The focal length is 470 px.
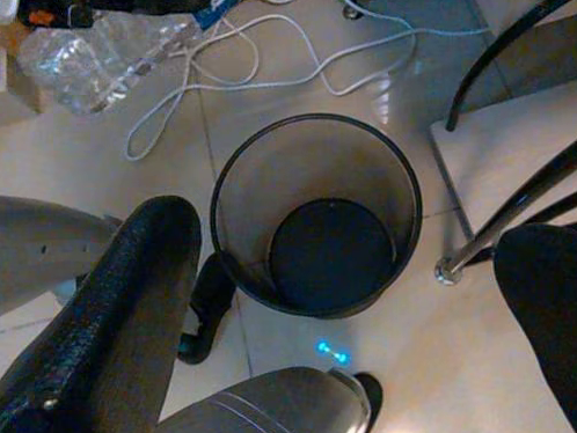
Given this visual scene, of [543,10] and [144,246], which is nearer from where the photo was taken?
[144,246]

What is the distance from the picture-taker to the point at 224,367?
2.459 feet

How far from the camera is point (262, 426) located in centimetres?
20.1

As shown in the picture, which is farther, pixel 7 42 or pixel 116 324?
pixel 7 42

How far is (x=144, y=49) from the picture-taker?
30.3cm

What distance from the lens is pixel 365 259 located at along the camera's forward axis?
73.1cm

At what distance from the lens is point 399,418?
0.678m

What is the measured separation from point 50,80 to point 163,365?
26.1 centimetres

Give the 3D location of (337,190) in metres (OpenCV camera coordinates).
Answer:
(0.081, -0.042, 0.761)

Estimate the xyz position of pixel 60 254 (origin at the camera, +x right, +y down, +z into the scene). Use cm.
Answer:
(-18.5, 3.0, 39.0)

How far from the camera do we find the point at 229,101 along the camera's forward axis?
886mm

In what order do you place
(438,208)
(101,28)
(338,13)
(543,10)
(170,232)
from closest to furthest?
(170,232) → (101,28) → (543,10) → (438,208) → (338,13)

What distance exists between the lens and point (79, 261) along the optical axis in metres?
0.417

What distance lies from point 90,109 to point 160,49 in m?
0.060

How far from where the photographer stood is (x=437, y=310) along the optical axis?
0.710 m

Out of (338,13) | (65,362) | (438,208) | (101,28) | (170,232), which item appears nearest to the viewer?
(65,362)

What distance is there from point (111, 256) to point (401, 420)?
27.33 inches

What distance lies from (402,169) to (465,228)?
23.9cm

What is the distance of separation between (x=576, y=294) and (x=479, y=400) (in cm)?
67.6

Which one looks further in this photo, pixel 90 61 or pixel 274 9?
pixel 274 9

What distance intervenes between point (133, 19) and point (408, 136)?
0.590 m

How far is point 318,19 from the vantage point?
90.0 centimetres

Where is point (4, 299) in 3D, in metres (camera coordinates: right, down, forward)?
(-0.199, 0.058, 0.339)
